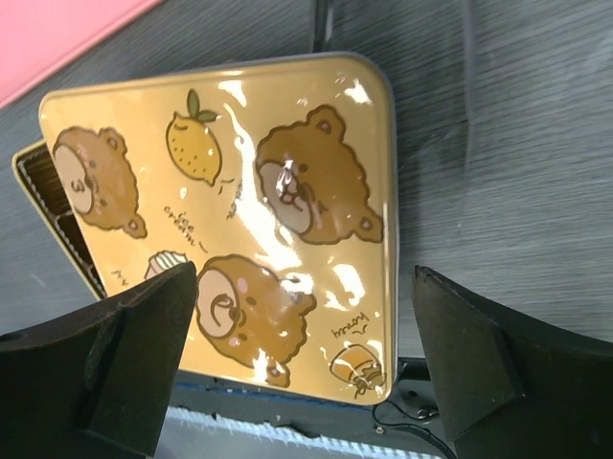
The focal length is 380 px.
Operator: if the hand moves 40 cm straight ahead, does it still fall short of the pink tray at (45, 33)
Robot: no
Operator: Lateral offset, tool tip to the pink tray? (Unit: centimeters) A rough figure will do.
Robot: 18 cm left
